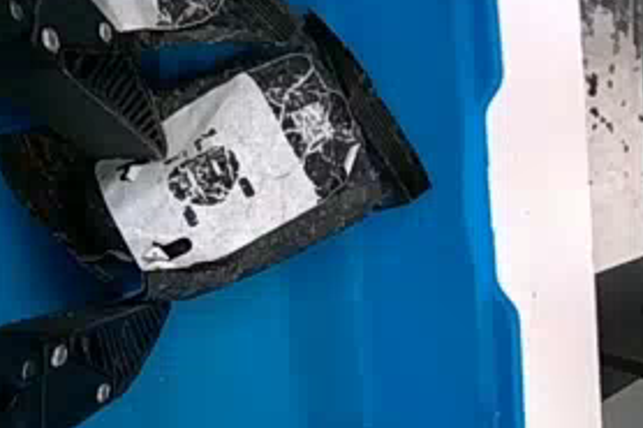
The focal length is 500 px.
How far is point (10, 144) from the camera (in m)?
0.164
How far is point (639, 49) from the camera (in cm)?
178.9
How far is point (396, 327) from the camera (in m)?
0.228
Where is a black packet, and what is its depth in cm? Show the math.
Position in the image: (292, 158)
Endpoints: (54, 233), (384, 104)
Size in pixels = √((384 - 54)² + (233 - 104)²) = 354 px
Actual size ≈ 12.6 cm
Distance from the camera = focal length × actual size / size in pixels = 500 × 12.6 / 354 = 17.8 cm
